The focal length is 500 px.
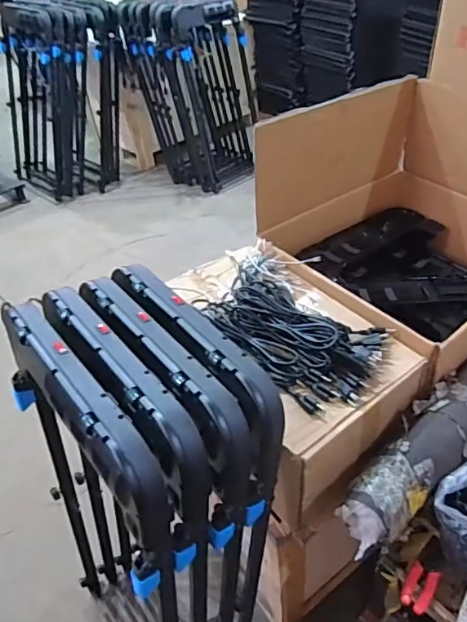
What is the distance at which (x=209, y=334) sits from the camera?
0.81 m

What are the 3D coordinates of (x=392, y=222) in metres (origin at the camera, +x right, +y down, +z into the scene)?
(0.448, -0.248, 1.376)

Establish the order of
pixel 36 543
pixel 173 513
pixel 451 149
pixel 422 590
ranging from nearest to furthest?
pixel 173 513
pixel 422 590
pixel 451 149
pixel 36 543

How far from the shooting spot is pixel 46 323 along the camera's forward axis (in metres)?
0.86

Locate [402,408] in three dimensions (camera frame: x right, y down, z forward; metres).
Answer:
(0.325, 0.187, 0.922)

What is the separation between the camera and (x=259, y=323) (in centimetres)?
99.3

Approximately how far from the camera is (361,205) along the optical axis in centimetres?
136.2

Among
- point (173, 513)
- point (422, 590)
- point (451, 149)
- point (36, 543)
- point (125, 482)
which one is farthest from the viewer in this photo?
point (36, 543)

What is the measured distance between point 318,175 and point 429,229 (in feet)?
1.35

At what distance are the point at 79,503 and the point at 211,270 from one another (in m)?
0.67

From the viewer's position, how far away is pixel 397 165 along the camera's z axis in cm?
143.6

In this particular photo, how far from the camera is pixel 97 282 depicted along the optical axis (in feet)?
3.08

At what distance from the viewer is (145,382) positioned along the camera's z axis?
2.422 ft

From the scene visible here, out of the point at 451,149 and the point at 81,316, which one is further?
the point at 451,149

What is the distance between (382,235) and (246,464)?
845 mm

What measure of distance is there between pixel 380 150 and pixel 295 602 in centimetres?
117.6

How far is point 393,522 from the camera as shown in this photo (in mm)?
765

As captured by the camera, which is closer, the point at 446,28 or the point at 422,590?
the point at 422,590

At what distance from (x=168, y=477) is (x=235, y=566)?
11.88 inches

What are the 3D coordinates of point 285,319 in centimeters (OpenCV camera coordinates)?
(10.5, 1.8, 98.3)

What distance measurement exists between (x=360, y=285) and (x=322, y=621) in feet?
3.08

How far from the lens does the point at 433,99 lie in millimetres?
1295
